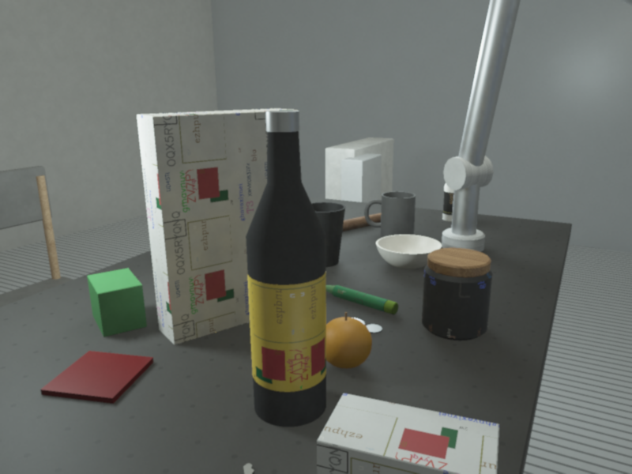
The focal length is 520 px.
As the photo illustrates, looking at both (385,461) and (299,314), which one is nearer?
(385,461)

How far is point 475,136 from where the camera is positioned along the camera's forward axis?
37.55 inches

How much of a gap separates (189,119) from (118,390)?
317 millimetres

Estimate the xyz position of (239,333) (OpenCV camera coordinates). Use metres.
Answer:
(-0.103, 0.131, 0.705)

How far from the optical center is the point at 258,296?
48.4cm

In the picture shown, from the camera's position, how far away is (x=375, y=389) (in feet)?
1.88

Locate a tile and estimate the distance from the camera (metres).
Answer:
[98,377], 0.591 metres

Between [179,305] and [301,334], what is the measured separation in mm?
241

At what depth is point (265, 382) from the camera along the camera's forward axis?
507 millimetres

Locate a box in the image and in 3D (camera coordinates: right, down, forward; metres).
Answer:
(201, 214), at (-0.144, -0.028, 0.657)

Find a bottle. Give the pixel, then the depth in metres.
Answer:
(287, 287), 0.471 metres

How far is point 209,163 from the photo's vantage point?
64.8 cm

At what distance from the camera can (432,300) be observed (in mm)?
680

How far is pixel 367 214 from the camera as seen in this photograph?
44.98 inches

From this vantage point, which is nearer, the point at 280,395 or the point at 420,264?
the point at 280,395

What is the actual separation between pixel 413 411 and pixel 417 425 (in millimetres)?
17

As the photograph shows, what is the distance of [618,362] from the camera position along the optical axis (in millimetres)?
2126

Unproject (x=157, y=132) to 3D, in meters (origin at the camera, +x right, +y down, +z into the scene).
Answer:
(-0.183, -0.121, 0.601)

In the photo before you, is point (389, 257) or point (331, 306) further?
point (389, 257)

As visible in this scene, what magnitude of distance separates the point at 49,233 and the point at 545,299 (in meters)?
1.58
